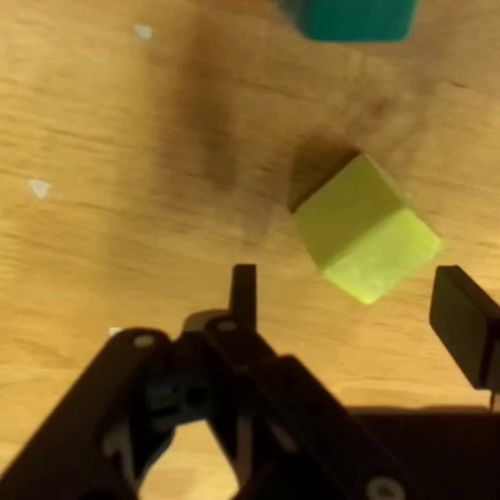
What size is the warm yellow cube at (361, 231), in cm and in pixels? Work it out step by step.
Actual size ≈ 4.0 cm
Edges: (324, 185), (400, 280)
Size in pixels = sqrt((400 - 324)^2 + (280 - 185)^2) = 122 px
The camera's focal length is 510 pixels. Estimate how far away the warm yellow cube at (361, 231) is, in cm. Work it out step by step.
Depth = focal length * actual size / size in pixels = 510 * 4.0 / 122 = 16.7 cm
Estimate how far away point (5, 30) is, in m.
0.129
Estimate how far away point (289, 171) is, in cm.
17.4
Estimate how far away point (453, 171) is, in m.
0.188
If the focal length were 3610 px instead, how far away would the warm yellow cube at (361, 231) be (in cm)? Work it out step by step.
Depth = focal length * actual size / size in pixels = 3610 * 4.0 / 122 = 118.4 cm
